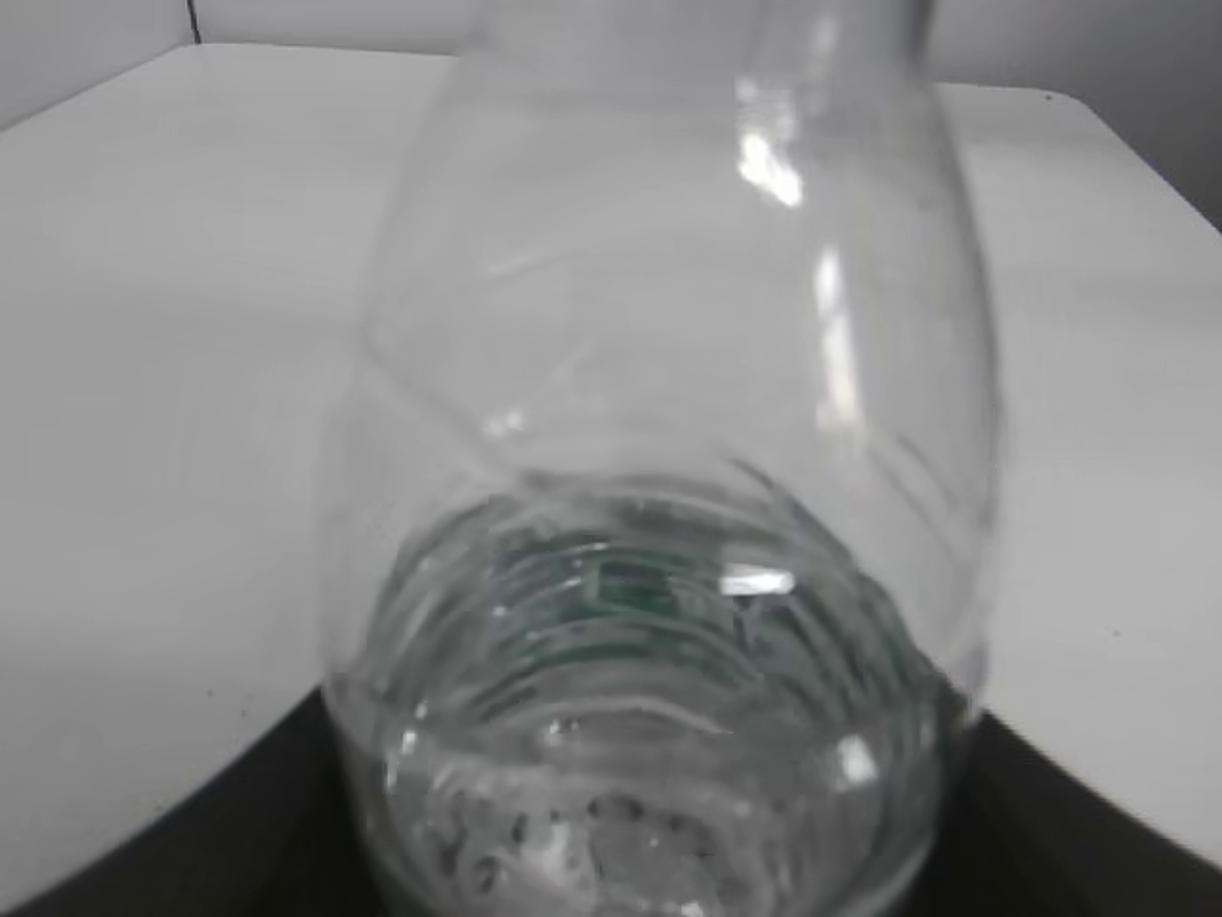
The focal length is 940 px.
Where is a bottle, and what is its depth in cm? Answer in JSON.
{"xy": [669, 480], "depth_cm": 27.6}
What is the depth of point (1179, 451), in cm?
29.2
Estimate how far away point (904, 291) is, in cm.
38.4
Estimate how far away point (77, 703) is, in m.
0.203
